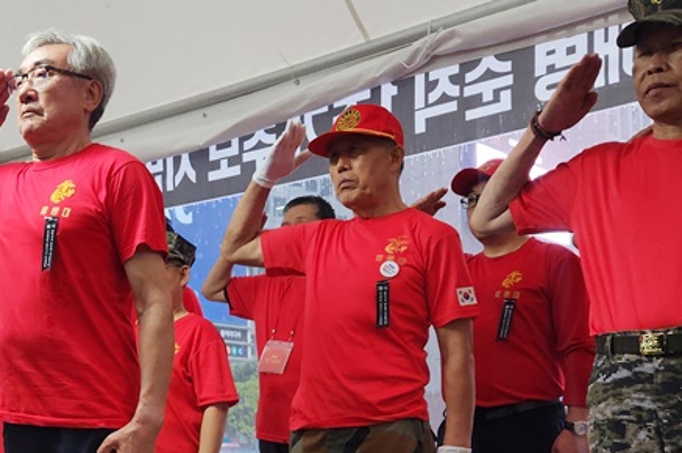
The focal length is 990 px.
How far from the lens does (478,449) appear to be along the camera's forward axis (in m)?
2.97

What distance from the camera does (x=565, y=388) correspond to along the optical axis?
300 centimetres

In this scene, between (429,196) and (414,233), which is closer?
(414,233)

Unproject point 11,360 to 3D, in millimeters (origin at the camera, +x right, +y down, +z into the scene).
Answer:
(-681, 277, 2063)

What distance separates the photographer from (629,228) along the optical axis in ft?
6.16

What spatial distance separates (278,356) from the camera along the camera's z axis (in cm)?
331

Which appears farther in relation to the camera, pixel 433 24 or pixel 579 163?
pixel 433 24

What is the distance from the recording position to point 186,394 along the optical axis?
3.30m

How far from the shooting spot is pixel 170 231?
3701mm

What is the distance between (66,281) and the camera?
2.06m

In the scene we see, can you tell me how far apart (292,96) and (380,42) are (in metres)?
0.44

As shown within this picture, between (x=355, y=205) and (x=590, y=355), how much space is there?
86cm

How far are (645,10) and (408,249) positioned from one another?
3.12ft

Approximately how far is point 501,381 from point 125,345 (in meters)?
1.30

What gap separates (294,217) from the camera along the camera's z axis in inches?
145

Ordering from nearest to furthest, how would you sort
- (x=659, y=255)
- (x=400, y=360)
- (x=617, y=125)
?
1. (x=659, y=255)
2. (x=400, y=360)
3. (x=617, y=125)

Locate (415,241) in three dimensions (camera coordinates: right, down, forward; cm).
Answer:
(20, 4, 265)

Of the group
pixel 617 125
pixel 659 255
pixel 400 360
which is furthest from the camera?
pixel 617 125

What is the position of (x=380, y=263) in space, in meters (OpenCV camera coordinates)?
(0.10, 0.10, 2.61)

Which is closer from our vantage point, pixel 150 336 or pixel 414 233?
pixel 150 336

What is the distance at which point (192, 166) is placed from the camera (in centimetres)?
445

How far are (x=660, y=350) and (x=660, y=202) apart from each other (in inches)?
11.5

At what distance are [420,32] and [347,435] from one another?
1.65 meters
